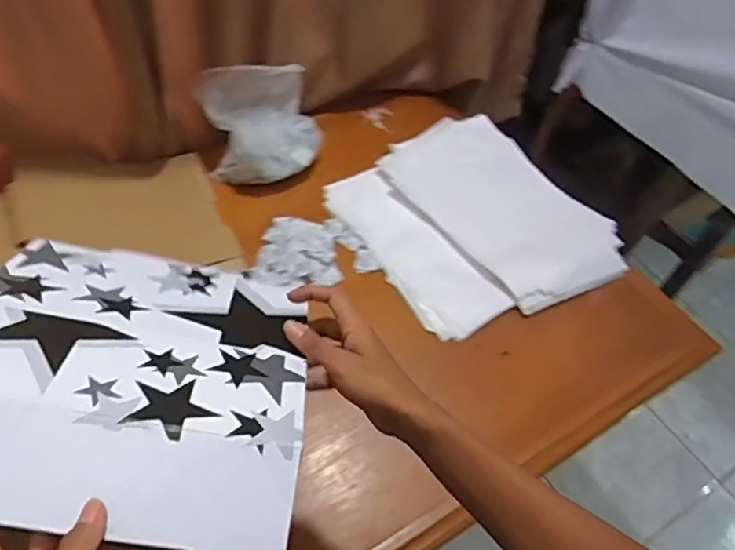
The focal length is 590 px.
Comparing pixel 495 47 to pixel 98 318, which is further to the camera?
pixel 495 47

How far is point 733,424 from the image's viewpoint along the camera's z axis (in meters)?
1.799

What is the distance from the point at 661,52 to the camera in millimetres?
1249

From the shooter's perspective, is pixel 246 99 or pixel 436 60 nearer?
pixel 246 99

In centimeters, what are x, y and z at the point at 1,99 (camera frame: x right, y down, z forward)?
(-52.4, -25.1, 81.6)

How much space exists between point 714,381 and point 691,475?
1.043 ft

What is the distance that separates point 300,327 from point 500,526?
22.4 cm

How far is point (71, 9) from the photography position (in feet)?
2.521

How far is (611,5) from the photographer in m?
1.260

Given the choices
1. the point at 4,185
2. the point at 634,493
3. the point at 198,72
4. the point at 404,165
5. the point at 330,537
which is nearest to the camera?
the point at 330,537

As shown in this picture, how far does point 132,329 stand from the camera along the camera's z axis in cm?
48.0

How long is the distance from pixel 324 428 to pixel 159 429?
405 mm

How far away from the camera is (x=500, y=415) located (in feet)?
2.957

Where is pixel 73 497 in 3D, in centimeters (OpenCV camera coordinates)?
(-18.4, 13.9, 36.6)

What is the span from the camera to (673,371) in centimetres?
96.3

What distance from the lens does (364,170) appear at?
1.084 meters

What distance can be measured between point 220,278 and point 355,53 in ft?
2.050

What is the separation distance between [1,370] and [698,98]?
1.237 meters

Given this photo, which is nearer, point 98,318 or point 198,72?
point 98,318

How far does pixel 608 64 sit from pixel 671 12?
0.515ft

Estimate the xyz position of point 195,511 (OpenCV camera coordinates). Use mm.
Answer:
(-113, 154, 387)

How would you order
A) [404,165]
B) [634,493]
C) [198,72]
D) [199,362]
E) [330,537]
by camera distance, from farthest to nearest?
[634,493]
[404,165]
[198,72]
[330,537]
[199,362]

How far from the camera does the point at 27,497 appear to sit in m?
0.360
